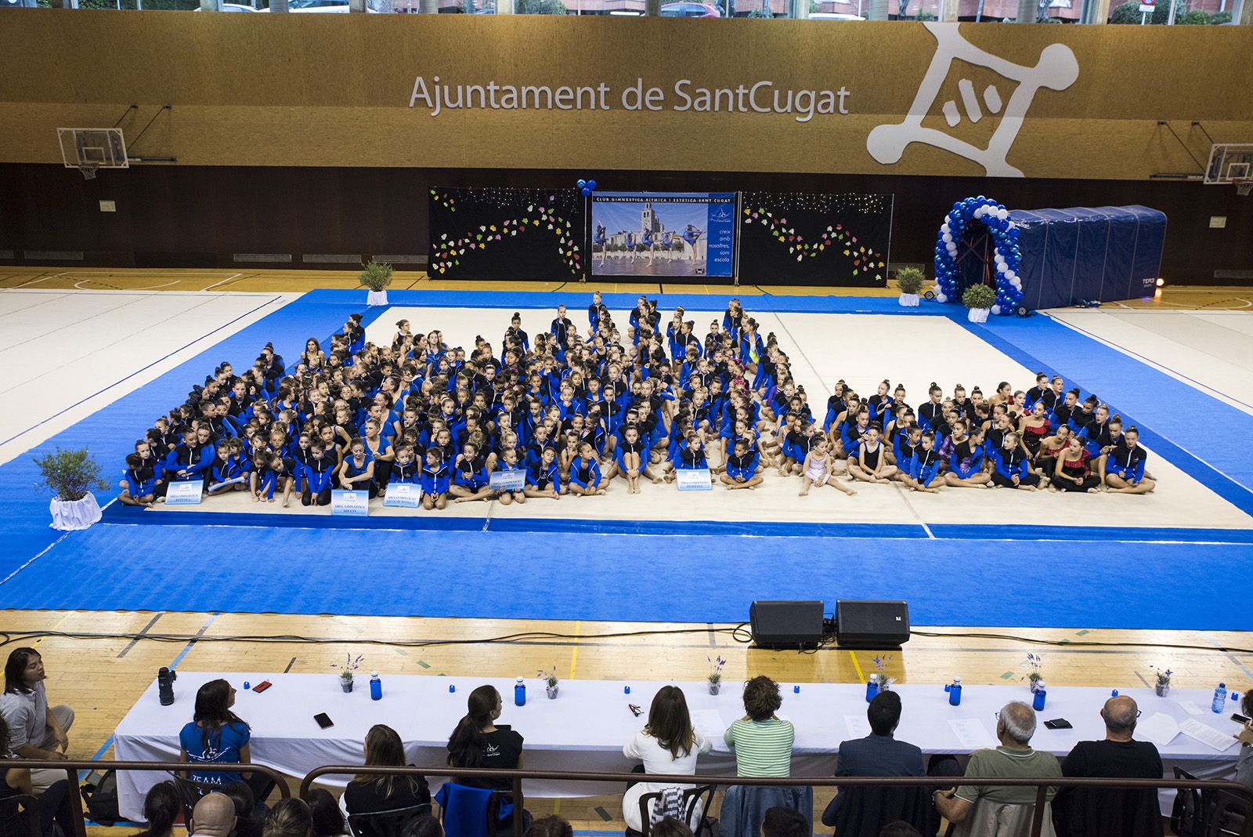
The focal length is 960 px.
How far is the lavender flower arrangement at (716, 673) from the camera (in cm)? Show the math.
Edges: (719, 656), (711, 695)
True size ≈ 26.4 cm
Apparent size = √((719 − 711)² + (695 − 656)²) = 40 px
Depth = focal length × true size / apparent size = 960 × 26.4 / 40 = 633.6 cm
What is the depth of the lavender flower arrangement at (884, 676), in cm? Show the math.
Edges: (882, 655), (886, 690)
True size ≈ 28.9 cm
Apparent size = √((886 − 882)² + (690 − 655)²) = 35 px
Depth = focal length × true size / apparent size = 960 × 28.9 / 35 = 792.7 cm
